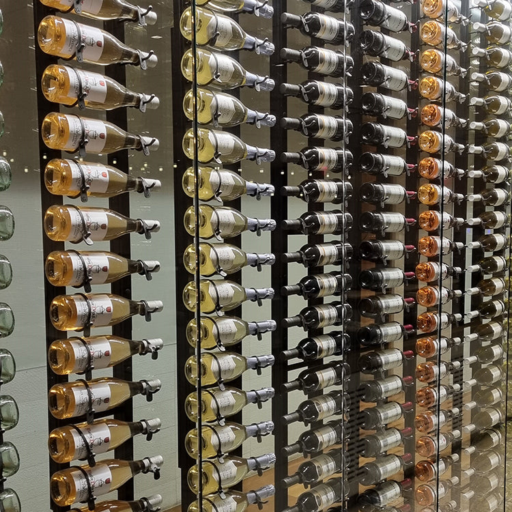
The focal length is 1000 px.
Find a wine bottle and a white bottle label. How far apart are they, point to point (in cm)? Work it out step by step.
Wine bottle: at (91, 44), depth ≈ 205.1 cm
White bottle label: at (87, 40), depth ≈ 204.5 cm
Offset across the image ≈ 0.9 cm
Depth offset = 205.1 - 204.5 = 0.6 cm
Straight-line distance = √(offset across the image² + depth offset²) = √(0.9² + 0.6²) = 1.1 cm
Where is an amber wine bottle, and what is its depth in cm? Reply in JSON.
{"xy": [90, 90], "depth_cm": 206.0}
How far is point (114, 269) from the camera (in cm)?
214.0
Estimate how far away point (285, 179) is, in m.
2.567
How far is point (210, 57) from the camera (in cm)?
227.5
